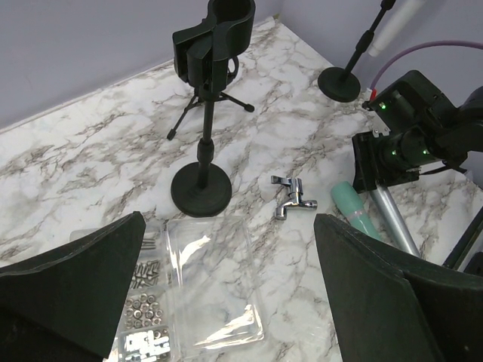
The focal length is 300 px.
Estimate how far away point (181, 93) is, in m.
0.646
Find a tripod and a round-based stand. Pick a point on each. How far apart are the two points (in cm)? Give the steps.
Tripod: at (192, 105), depth ≈ 58.8 cm
Round-based stand: at (198, 203), depth ≈ 51.6 cm
Difference in the image plane ≈ 19.2 cm
Depth difference = 58.8 - 51.6 = 7.2 cm
Distance = sqrt(difference in the image plane^2 + depth difference^2) = sqrt(19.2^2 + 7.2^2) = 20.5 cm
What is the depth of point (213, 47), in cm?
25.3
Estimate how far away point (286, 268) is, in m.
0.503
